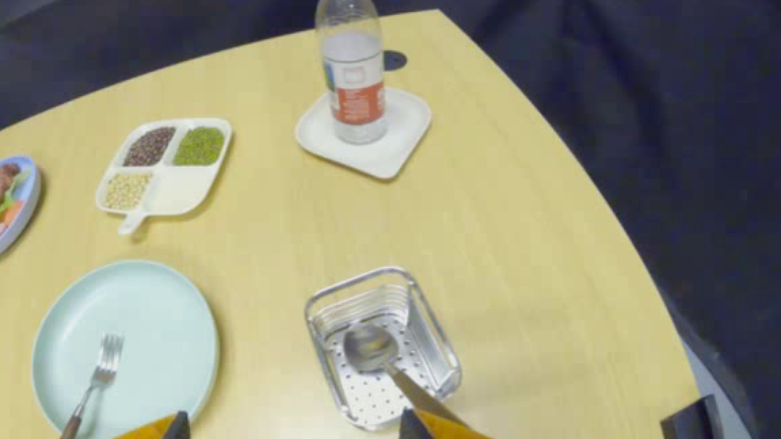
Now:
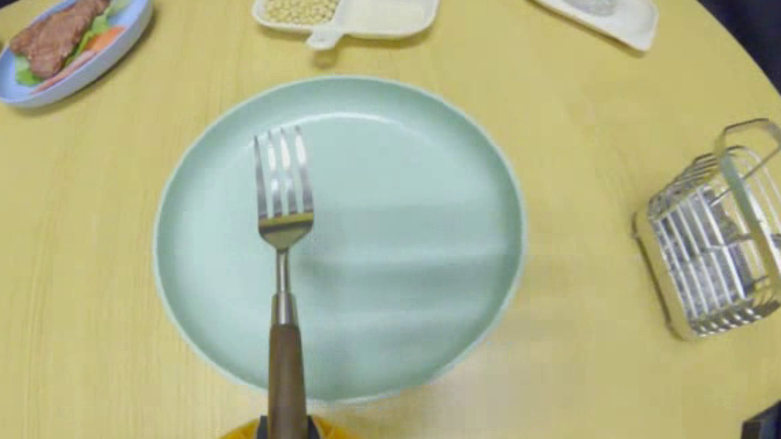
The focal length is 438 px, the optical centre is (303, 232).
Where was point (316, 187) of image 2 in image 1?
[117, 336]
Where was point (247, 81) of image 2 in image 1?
[90, 256]
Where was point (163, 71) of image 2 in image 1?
[45, 244]
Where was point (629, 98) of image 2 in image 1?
[368, 230]
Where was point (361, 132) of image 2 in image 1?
[143, 297]
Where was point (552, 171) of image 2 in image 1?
[268, 313]
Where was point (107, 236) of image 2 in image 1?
[17, 362]
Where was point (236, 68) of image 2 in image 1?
[85, 244]
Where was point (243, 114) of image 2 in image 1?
[76, 289]
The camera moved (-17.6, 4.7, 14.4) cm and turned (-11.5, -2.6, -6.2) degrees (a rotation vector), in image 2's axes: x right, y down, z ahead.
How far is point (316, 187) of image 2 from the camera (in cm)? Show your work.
Same point in image 1: (117, 336)
Lens distortion: too large to triangulate
Depth: about 26.0 cm
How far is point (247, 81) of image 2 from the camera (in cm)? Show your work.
Same point in image 1: (90, 256)
Lens distortion: too large to triangulate
Depth: about 31.9 cm
